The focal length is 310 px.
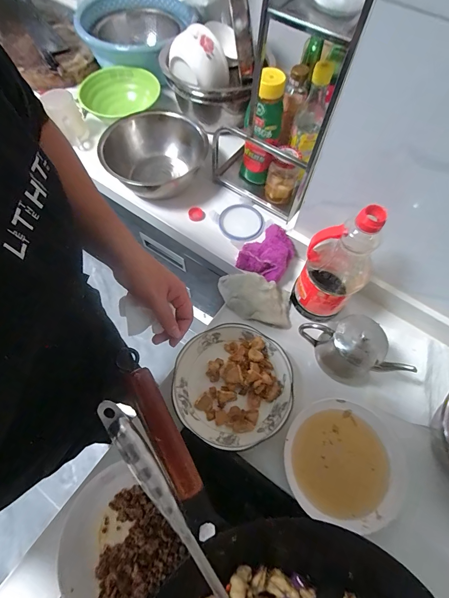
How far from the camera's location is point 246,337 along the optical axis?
0.556 meters

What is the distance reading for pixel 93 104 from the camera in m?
0.844

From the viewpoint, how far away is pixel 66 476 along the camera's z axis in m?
1.187

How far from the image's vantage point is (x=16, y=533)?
43.17 inches

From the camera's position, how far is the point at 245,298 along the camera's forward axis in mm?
574

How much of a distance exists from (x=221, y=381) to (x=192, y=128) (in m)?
0.590

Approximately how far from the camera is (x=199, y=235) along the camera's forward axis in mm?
687

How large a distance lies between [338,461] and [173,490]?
0.974ft

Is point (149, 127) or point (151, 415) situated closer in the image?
point (151, 415)

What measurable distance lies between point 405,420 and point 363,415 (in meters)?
0.082

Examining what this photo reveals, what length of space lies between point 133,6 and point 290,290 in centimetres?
102.7

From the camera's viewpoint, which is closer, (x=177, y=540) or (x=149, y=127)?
(x=177, y=540)

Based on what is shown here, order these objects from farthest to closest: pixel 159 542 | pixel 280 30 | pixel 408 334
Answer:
pixel 280 30
pixel 408 334
pixel 159 542

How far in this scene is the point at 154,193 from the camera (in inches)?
27.10

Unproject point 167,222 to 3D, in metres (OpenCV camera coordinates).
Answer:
(-0.131, -0.174, 0.697)

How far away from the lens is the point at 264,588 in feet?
1.192

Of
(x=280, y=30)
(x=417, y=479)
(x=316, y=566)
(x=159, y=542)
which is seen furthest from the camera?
(x=280, y=30)

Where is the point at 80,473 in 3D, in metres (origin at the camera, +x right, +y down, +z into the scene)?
(-0.561, 0.683, 1.191)

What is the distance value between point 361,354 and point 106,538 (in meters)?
0.450

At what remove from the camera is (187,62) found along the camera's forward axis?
697mm

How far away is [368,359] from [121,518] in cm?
42.5

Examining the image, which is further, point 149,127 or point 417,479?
point 149,127

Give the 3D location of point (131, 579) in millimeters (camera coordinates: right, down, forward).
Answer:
(-122, 369, 401)
